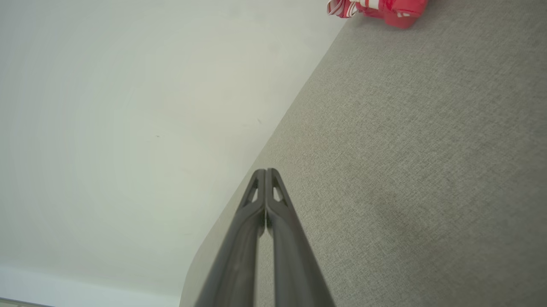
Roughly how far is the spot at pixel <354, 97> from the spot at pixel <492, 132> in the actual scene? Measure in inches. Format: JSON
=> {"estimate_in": 6.4}
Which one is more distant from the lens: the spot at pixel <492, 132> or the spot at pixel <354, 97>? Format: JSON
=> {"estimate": "spot at pixel <354, 97>"}
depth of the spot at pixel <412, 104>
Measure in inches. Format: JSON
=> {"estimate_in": 7.5}
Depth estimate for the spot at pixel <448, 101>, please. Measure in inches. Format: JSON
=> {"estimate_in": 6.3}
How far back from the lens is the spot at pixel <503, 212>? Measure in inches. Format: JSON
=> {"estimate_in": 4.4}
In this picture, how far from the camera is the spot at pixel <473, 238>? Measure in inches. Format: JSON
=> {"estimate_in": 4.6}
